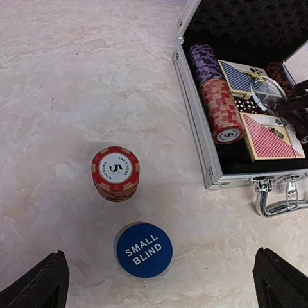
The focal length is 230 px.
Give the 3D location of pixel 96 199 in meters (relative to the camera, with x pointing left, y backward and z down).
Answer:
(0.052, -0.199, 0.041)

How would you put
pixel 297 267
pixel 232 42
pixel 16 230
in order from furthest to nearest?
1. pixel 232 42
2. pixel 297 267
3. pixel 16 230

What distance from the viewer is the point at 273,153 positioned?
238 millimetres

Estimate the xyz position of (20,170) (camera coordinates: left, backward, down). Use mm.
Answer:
(130, -194, 16)

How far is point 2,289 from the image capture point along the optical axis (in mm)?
140

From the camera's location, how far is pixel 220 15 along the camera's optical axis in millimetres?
259

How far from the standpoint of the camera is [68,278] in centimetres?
9.5

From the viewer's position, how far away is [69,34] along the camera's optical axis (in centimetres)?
30.3

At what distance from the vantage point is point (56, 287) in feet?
0.268

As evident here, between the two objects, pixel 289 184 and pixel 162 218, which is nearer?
pixel 162 218

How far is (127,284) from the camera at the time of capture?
0.169m

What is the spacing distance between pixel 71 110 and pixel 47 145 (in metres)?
0.050

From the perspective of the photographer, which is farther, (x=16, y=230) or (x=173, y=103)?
(x=173, y=103)

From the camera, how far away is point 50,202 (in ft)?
0.617

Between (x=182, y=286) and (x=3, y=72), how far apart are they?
327 mm

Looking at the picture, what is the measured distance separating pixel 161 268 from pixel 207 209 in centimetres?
7.5

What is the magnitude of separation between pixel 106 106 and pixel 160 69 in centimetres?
10.1
